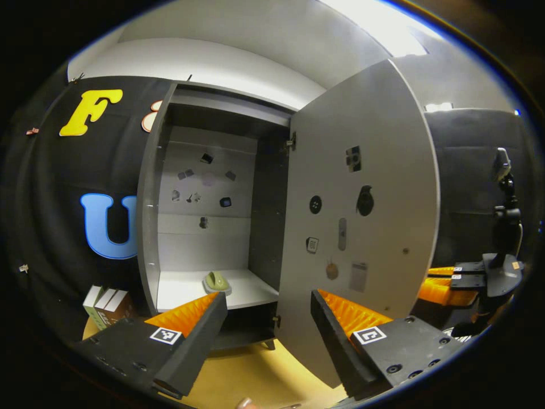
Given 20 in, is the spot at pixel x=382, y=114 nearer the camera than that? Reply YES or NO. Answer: YES.
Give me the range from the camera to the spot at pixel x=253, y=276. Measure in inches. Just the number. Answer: 24.8
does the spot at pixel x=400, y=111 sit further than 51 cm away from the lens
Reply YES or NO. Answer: NO.
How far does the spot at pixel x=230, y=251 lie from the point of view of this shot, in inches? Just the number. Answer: 26.7
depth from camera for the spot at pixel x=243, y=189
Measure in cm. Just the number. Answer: 71.5
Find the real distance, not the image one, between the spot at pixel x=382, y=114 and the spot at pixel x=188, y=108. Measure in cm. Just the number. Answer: 46.7
